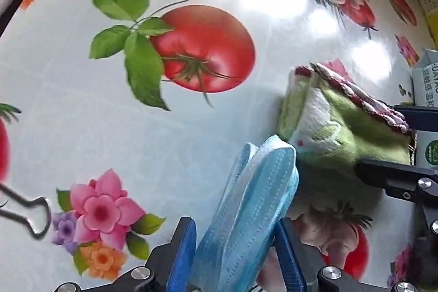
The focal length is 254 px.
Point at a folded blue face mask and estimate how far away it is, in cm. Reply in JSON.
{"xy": [249, 214], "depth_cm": 11.0}
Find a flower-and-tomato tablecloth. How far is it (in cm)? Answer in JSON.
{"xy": [111, 115], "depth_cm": 12.3}
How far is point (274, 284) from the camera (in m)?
0.139
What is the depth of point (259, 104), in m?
0.153
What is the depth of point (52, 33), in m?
0.113
